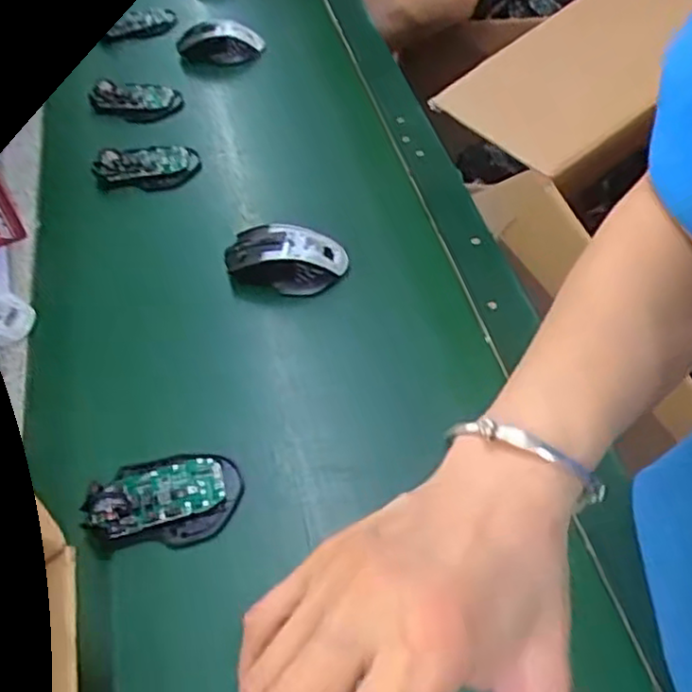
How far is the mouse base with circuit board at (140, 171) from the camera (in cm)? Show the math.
Endpoints: (91, 170), (201, 167)
Real span ~ 12.6 cm
Span in pixels = sqrt((201 - 91)**2 + (170 - 167)**2) = 110 px
Focal length ~ 700 px
Depth = focal length * real span / span in pixels = 700 * 12.6 / 110 = 80.2 cm
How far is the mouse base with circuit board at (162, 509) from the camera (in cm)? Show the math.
Endpoints: (81, 523), (245, 490)
Real span ~ 12.8 cm
Span in pixels = sqrt((245 - 81)**2 + (523 - 490)**2) = 167 px
Depth = focal length * real span / span in pixels = 700 * 12.8 / 167 = 53.7 cm
